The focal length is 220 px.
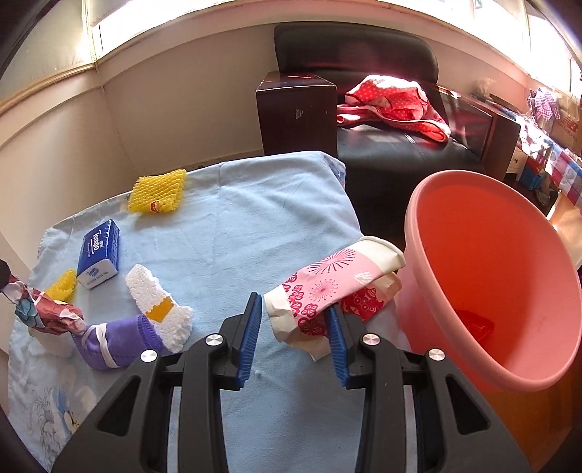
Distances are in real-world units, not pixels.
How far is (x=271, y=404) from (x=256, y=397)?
0.033ft

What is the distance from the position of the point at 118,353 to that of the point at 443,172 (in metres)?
0.318

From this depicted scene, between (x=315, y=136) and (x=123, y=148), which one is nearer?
(x=315, y=136)

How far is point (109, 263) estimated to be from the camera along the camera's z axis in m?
0.170

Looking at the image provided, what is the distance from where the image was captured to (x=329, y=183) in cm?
23.5

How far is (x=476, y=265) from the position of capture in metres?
0.227

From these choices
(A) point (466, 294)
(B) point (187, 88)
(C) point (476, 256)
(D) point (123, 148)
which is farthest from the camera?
(D) point (123, 148)

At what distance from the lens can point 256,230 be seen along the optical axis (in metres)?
0.206

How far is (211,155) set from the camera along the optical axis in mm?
1229

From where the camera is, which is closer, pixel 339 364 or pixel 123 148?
pixel 339 364

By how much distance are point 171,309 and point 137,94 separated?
132.4cm

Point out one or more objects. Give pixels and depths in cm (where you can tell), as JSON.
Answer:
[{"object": "crumpled floral wrapper", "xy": [44, 313]}, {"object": "pink bin", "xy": [491, 277]}, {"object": "worktop", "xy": [255, 204], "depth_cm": 22.9}, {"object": "flattened pink paper cup", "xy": [337, 282], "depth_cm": 11.6}]

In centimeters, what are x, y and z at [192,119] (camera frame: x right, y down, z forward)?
(-54.7, -66.4, 102.7)

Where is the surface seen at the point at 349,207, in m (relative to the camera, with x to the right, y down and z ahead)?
(0.055, -0.031, 0.210)

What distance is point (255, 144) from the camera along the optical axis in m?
1.219

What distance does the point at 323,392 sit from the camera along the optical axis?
0.108m

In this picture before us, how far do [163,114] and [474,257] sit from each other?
4.593ft

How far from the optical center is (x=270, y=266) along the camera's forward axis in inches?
6.96
